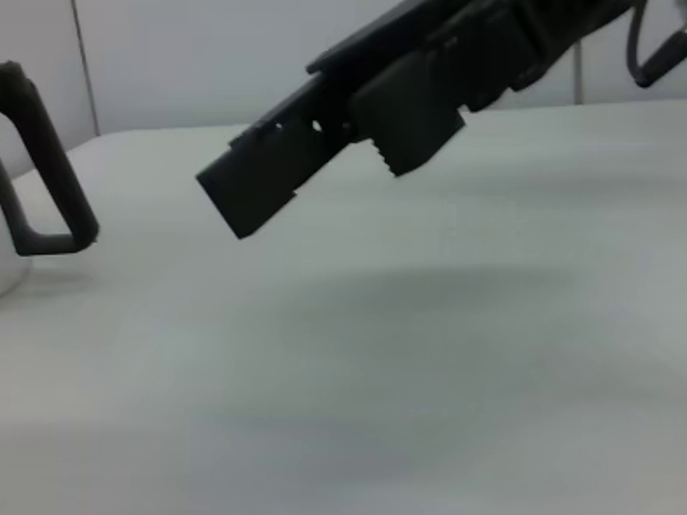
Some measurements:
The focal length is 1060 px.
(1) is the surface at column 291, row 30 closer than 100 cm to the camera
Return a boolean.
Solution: true
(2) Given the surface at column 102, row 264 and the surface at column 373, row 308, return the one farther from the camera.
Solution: I'd go with the surface at column 102, row 264.
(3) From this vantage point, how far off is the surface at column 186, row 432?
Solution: 36.0 cm from the camera.
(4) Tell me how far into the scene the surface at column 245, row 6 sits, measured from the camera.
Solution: About 83.3 cm.
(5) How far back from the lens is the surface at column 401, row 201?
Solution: Its depth is about 59.0 cm.
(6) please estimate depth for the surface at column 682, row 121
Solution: It's roughly 68.7 cm from the lens.
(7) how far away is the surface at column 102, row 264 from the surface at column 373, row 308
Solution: 16.8 cm
